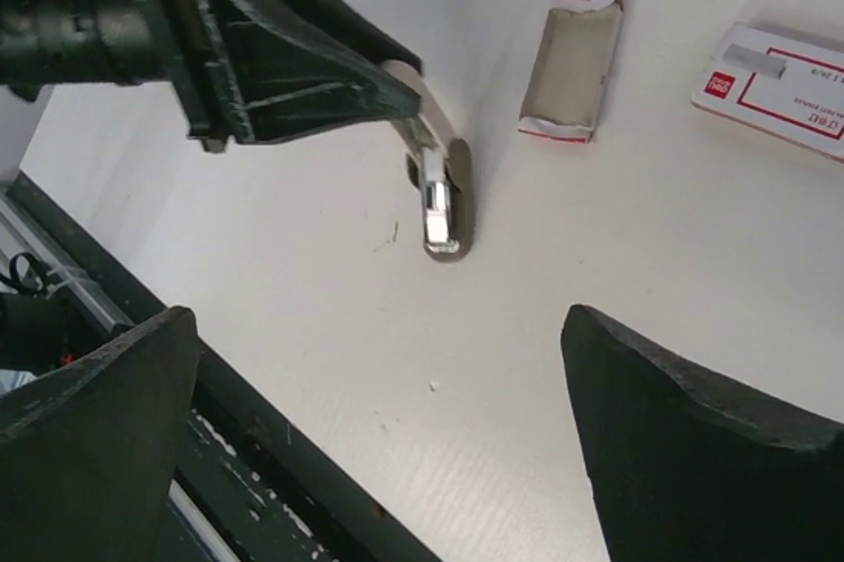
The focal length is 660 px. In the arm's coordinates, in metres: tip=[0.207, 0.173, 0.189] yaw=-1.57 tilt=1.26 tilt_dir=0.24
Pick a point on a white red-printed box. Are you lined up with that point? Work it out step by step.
White red-printed box: pixel (798, 89)
Spot straight below the gripper: (633, 374)
Error right in the image ~ 0.083 m
Error up in the image ~ 0.109 m
Image right, in the arm's axes = (cos(yaw), sin(yaw)) = (cos(-1.57), sin(-1.57)) = (0.001, -1.000)
Image up, in the arm's axes = (-sin(yaw), cos(yaw)) = (1.000, 0.001)
Move = error right * image right + error up * image up = 0.083 * (0.001, -1.000) + 0.109 * (1.000, 0.001) = (0.109, -0.083) m
New position = tip + move = (0.207, 0.173) + (0.109, -0.083) = (0.316, 0.090) m
Distance to move = sqrt(0.109**2 + (-0.083)**2) = 0.137 m
Lined up (within 0.02 m)? 0.137 >= 0.02, so no
